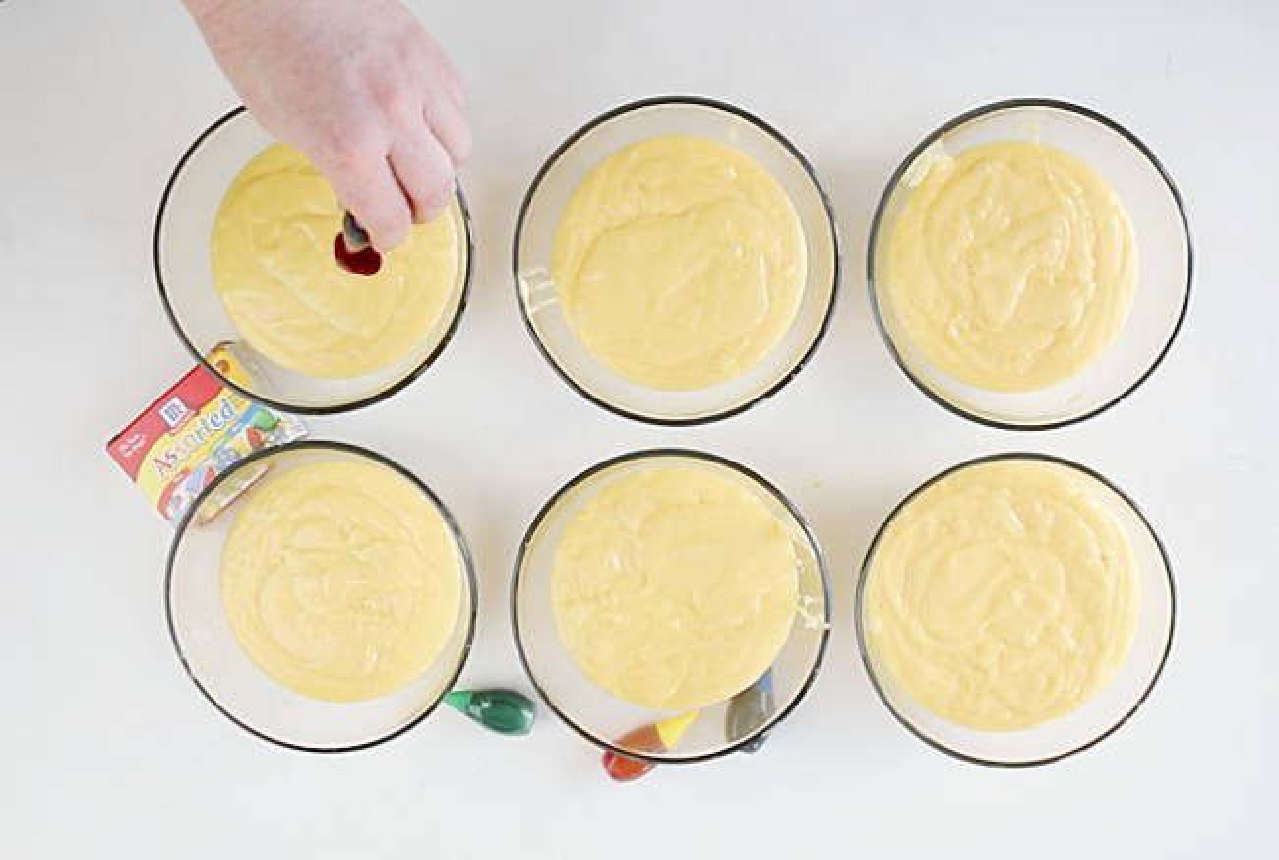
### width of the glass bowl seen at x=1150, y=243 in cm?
roughly 18.4 cm

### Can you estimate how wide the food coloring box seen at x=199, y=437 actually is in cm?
roughly 9.3 cm

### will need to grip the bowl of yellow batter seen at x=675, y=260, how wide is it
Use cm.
roughly 18.4 cm

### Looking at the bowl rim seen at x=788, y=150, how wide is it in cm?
roughly 18.4 cm

